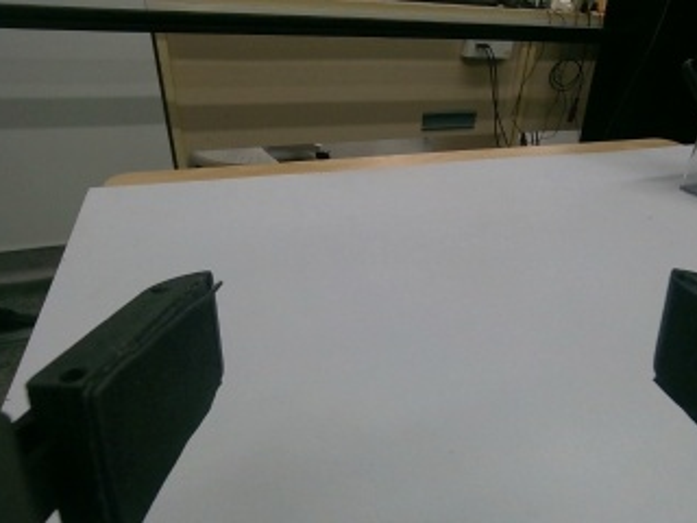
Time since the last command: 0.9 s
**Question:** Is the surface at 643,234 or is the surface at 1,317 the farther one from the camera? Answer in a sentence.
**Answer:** Depth comparison of the surface at 643,234 and the surface at 1,317: the farther is the surface at 1,317.

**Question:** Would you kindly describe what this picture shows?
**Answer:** Two dark gripper fingers reach over a mostly bare white surface with a wooden edge behind it, with a beige panel and some hanging cables in the background.

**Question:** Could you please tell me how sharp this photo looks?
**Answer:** The photo looks a little soft and grainy.

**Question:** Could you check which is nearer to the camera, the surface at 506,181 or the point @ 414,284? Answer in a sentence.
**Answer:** Measured from the camera, the closer of the surface at 506,181 and the point @ 414,284 is the point @ 414,284.

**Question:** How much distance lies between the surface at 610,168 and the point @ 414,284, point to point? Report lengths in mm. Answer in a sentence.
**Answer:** Going straight from the surface at 610,168 to the point @ 414,284 covers 361mm.

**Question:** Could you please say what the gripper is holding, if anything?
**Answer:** Nothing, it is empty.

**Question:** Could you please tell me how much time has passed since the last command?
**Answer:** 0.9 s

